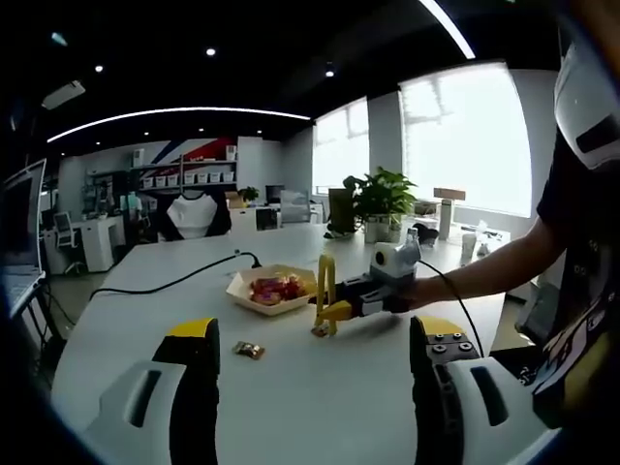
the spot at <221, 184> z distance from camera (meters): 4.403
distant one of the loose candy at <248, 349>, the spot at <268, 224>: spot at <268, 224>
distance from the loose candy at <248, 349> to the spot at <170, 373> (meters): 0.132
